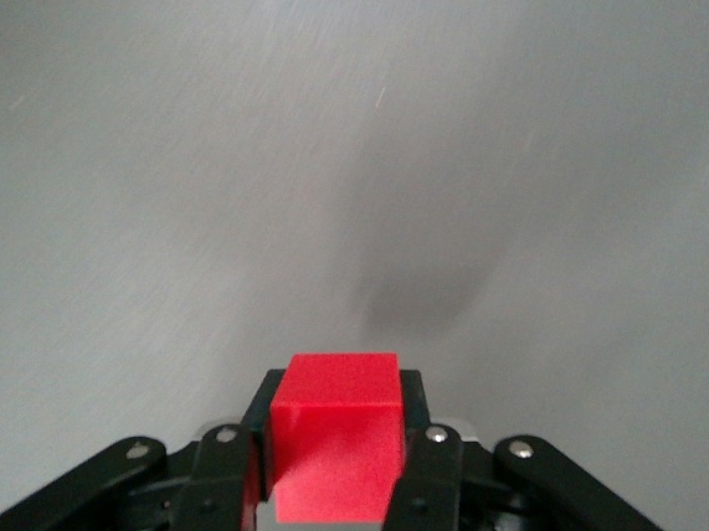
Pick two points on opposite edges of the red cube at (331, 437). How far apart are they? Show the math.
Physical size: about 3.3 cm
Opposite edges: (273, 437), (404, 437)
Apparent size = 404 - 273 = 131 px
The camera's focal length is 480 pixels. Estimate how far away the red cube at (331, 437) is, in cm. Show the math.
Distance from the camera = focal length * physical size / apparent size = 480 * 3.3 / 131 = 12.1 cm
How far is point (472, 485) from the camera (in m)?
0.105
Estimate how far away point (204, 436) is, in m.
0.119
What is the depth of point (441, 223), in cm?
20.6
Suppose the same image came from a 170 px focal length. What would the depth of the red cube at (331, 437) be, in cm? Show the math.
Distance from the camera = focal length * physical size / apparent size = 170 * 3.3 / 131 = 4.3 cm
